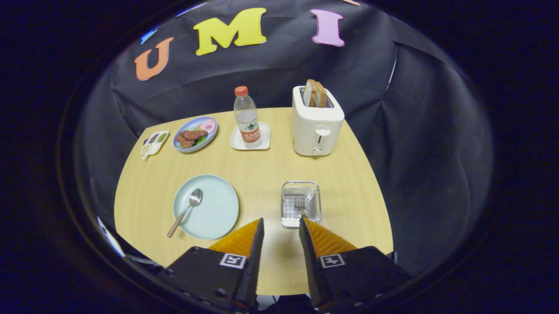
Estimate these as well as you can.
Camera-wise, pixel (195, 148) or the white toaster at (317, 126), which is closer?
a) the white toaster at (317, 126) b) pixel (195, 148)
a
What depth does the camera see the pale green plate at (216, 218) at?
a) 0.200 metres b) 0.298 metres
b
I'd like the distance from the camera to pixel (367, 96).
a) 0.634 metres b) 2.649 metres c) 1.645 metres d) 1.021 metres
a
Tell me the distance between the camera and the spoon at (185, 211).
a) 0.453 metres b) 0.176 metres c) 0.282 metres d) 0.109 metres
c
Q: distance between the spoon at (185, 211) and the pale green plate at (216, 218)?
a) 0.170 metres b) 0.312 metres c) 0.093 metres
c
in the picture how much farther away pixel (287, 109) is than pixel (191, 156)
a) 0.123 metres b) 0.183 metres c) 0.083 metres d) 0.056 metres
b
